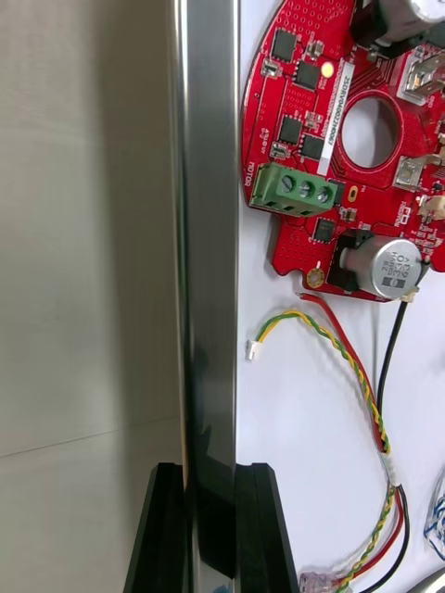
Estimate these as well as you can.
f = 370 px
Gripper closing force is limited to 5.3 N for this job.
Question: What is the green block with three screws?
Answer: A screw terminal block

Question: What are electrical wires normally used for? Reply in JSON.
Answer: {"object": "electrical wires", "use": "carrying power or signals"}

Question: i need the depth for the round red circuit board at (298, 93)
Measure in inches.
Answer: 4.4in

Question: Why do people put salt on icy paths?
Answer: Salt lowers the freezing point of water, so it helps the ice melt.

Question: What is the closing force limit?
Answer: 5.3 N

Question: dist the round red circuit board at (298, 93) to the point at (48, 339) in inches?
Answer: 4.3in

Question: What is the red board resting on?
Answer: The red board is resting on a white surface.

